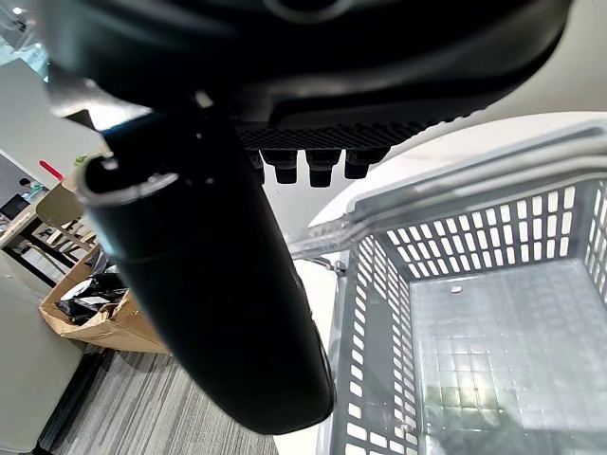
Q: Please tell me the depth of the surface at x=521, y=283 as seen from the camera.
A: 34.5 cm
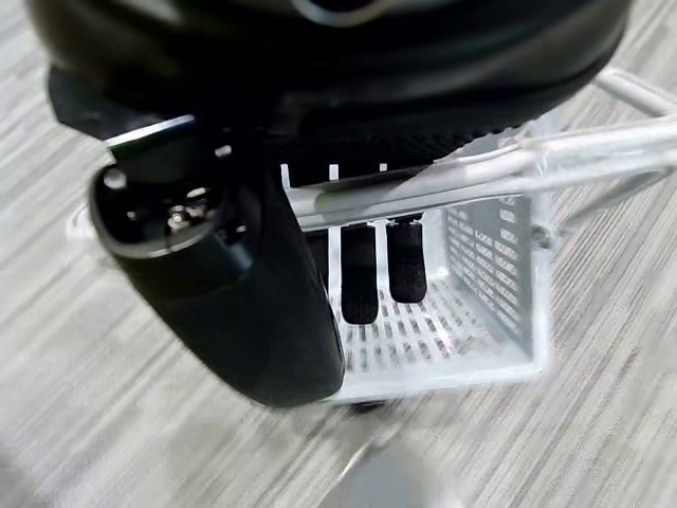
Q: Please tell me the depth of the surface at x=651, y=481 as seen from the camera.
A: 51.6 cm
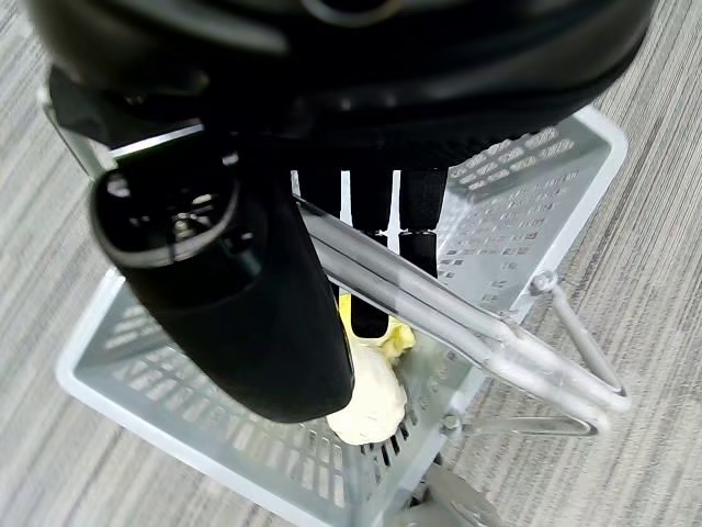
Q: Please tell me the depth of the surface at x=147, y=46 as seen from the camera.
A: 4.0 cm
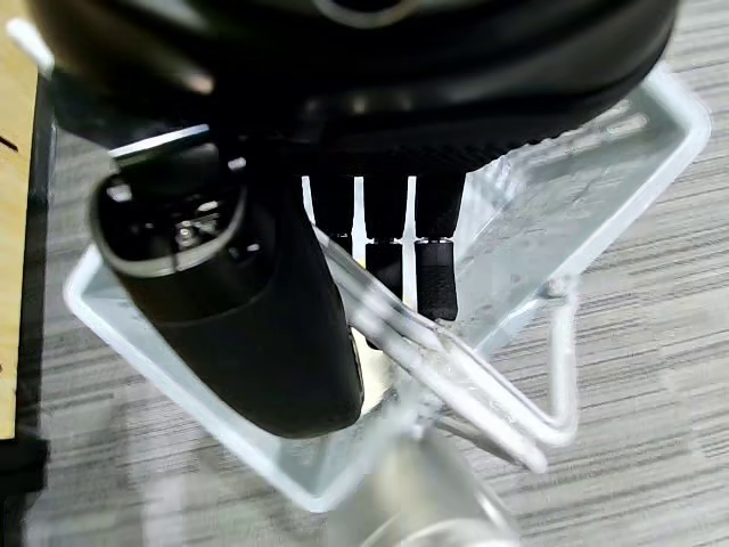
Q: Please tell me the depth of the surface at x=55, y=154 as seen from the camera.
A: 81.7 cm
